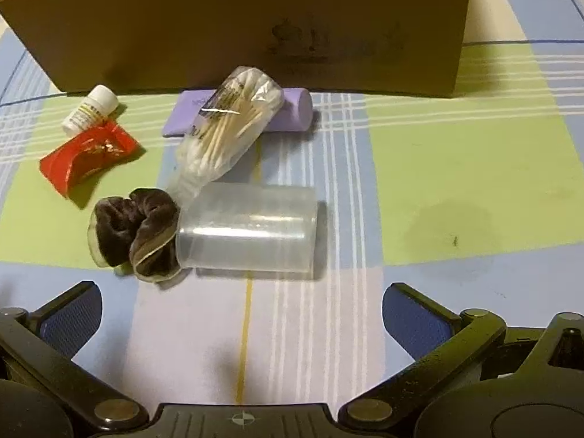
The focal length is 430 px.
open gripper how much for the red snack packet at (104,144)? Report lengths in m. It's about 0.031 m across.
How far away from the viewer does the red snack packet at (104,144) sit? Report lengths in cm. It's 30.5 cm away.
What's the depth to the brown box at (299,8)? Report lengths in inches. Approximately 9.5 in.
